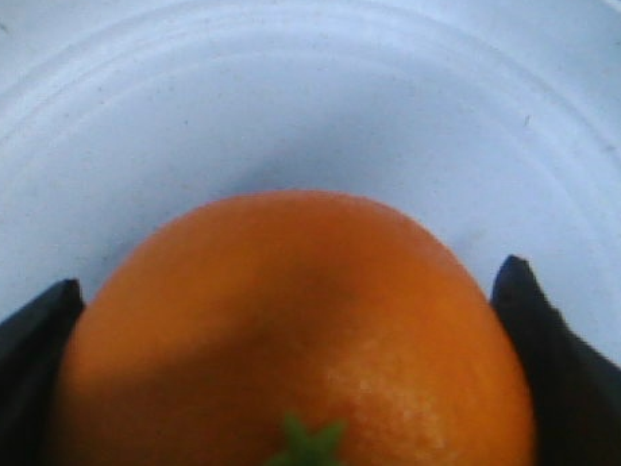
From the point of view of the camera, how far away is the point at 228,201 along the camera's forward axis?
105 millimetres

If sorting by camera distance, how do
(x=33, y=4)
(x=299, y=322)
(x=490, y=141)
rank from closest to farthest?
(x=299, y=322) < (x=33, y=4) < (x=490, y=141)

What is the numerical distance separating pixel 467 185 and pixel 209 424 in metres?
0.112

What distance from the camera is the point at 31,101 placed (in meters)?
0.157

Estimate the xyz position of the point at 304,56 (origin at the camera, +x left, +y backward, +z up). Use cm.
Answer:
(0.2, -17.2, 4.7)

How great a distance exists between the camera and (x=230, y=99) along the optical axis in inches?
6.63

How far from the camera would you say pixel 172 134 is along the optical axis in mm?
165

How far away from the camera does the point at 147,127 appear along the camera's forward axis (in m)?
0.164

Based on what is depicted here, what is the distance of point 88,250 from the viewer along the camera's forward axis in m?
0.158

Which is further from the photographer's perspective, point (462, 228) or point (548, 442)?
point (462, 228)

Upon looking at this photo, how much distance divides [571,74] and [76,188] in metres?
0.126

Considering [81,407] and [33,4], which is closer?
[81,407]

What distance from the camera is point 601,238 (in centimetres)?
16.8

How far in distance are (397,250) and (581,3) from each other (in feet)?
0.336

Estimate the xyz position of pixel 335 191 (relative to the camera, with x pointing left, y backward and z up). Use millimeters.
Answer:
(-6, -166, 11)

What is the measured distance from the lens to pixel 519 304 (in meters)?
0.106

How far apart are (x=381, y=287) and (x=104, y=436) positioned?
0.127ft

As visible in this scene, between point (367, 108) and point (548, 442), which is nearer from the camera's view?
point (548, 442)

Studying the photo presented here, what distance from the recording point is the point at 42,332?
92mm

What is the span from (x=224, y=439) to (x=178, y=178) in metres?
0.096

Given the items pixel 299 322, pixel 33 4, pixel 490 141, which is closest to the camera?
pixel 299 322

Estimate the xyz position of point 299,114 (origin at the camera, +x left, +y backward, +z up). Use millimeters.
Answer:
(3, -170, 31)
